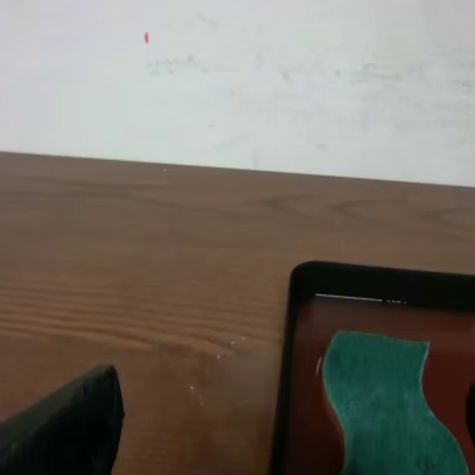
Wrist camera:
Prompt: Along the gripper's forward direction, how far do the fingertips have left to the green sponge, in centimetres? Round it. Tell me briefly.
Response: Around 9 cm to go.

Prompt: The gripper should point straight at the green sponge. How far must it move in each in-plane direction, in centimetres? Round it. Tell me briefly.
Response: That's 6 cm right and 13 cm down.

